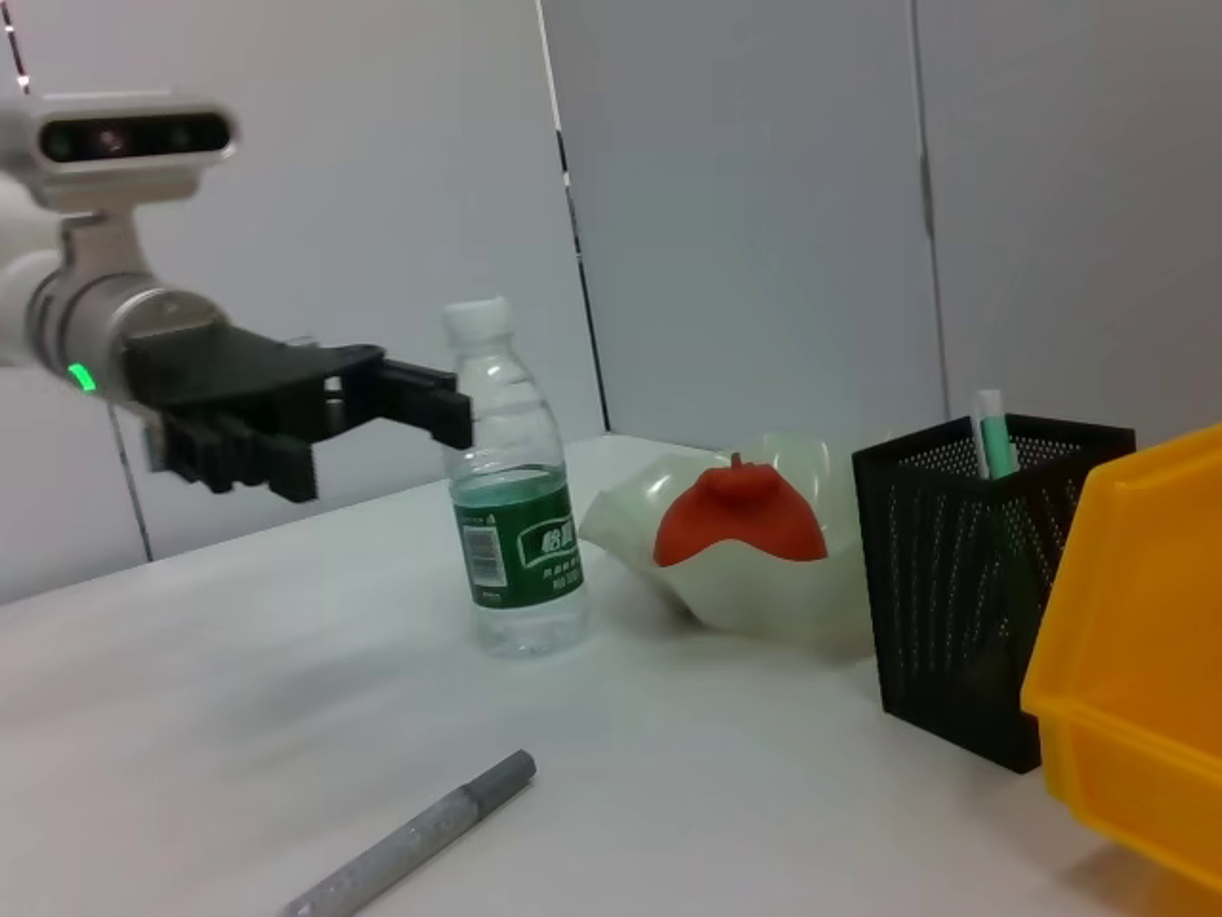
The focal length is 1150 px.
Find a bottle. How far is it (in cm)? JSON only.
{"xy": [506, 482], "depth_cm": 55.8}
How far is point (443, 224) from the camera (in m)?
0.965
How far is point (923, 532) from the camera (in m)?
0.420
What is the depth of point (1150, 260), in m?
0.578
